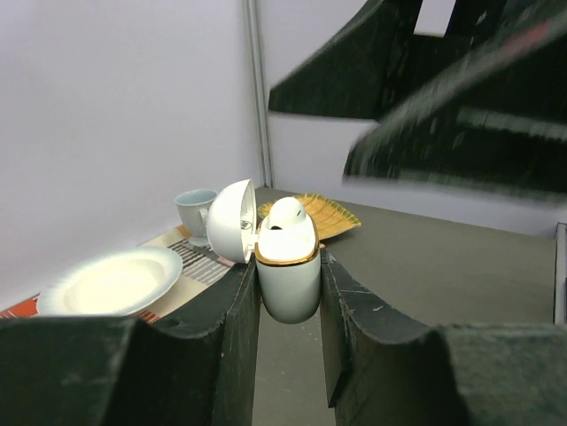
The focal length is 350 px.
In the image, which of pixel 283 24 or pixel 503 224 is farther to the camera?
pixel 283 24

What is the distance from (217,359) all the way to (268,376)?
374 mm

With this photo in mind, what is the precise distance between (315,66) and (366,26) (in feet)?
0.106

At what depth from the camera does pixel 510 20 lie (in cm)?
13.9

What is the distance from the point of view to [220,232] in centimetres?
12.4

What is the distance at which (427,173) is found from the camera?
0.355 ft

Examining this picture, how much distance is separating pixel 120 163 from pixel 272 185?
0.474 meters

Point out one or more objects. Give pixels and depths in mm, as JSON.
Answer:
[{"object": "white charging case", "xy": [288, 282], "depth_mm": 114}]

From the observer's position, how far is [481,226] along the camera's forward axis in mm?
693

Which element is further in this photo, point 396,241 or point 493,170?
point 396,241

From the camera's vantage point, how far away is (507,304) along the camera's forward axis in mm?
477

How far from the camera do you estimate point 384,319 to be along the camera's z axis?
7.7 centimetres

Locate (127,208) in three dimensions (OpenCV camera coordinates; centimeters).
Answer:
(-33.8, -1.2, 72.3)

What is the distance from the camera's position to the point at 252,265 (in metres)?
0.123

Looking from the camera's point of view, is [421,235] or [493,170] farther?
[421,235]

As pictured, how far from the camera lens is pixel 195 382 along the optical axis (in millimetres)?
54

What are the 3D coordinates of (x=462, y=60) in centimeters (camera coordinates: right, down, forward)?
(8.1, -7.0, 15.8)

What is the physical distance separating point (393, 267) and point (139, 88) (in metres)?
0.602
